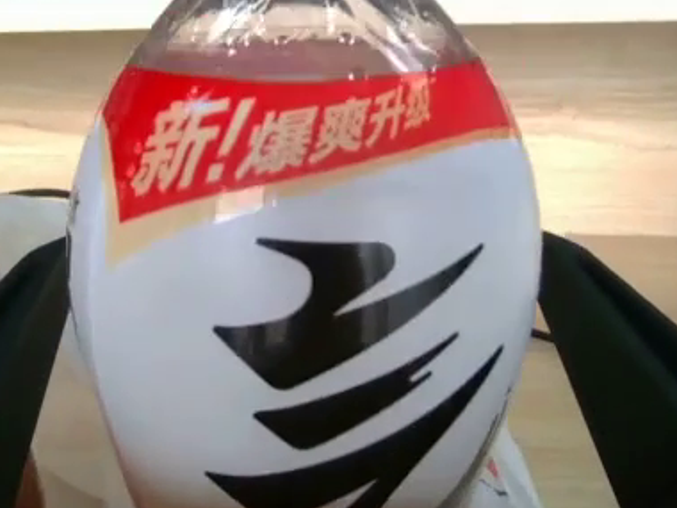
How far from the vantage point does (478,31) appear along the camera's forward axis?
1.339 feet

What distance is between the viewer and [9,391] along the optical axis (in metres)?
0.082

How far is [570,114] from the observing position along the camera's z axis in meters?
0.436

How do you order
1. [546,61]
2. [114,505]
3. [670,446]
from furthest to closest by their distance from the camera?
1. [546,61]
2. [114,505]
3. [670,446]

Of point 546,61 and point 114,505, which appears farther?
point 546,61

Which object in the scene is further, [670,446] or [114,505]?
[114,505]

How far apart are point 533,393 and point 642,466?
214 mm

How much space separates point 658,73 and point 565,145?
0.069 metres

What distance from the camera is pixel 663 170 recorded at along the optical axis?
45.7 centimetres

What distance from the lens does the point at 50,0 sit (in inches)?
11.07

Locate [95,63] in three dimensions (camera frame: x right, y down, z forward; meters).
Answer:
(-0.169, -0.133, 0.390)

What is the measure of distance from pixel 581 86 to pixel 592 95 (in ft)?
0.034

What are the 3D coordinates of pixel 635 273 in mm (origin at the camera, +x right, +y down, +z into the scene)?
(200, 14, 425)

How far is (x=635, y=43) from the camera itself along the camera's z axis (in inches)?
16.26

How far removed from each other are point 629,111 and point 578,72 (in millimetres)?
49

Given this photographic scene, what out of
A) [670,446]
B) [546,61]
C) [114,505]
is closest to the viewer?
[670,446]

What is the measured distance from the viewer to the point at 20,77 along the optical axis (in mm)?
390

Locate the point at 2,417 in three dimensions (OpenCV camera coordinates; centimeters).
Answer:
(-4.9, 2.4, 7.9)

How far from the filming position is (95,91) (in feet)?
1.312

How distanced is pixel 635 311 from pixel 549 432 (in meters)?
0.187

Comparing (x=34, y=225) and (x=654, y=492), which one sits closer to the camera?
(x=654, y=492)

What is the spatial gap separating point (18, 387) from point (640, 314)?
0.102m

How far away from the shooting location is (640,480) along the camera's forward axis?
9.1cm
